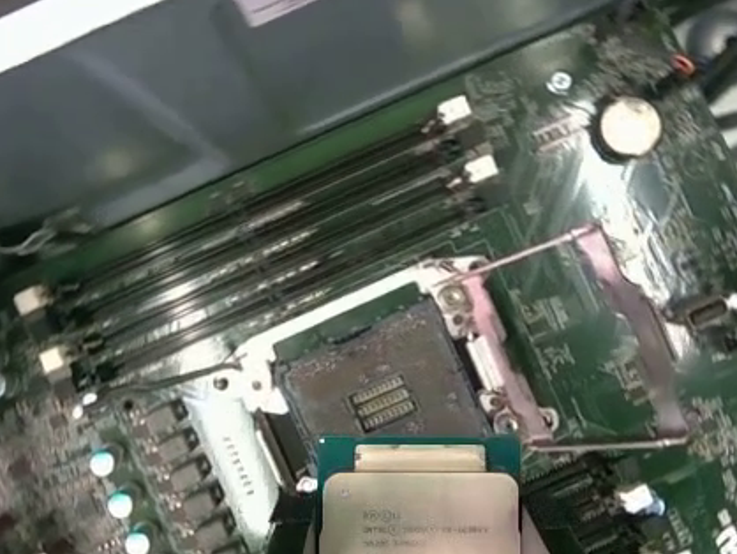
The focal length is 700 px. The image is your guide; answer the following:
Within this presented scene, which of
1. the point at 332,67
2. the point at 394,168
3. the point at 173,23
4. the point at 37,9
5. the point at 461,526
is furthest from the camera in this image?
the point at 394,168

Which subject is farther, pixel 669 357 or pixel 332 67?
pixel 669 357

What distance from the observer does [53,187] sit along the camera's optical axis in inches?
7.17

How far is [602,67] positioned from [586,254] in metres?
0.065

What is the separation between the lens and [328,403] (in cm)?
23.5

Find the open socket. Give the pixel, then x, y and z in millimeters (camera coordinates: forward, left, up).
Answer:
(381, 392), at (235, -4, -38)

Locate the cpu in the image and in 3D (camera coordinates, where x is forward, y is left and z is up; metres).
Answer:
(416, 551), at (0.152, -0.010, -0.059)

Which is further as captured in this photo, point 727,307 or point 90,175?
point 727,307

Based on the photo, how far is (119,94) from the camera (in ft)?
0.457

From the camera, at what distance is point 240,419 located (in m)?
0.238

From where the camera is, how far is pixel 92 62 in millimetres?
120

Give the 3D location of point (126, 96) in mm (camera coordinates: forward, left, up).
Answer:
(142, 49, 37)

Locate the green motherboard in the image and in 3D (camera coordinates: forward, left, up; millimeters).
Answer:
(646, 230), at (237, -95, 16)

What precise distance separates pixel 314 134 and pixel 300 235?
35mm

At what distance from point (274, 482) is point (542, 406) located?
94 millimetres

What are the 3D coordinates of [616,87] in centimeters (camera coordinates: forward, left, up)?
(23.6, -8.5, 6.5)

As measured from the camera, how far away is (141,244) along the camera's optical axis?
9.38 inches

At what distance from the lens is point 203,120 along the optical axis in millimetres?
178

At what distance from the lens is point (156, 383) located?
0.239 m

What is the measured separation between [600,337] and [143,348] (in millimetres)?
154
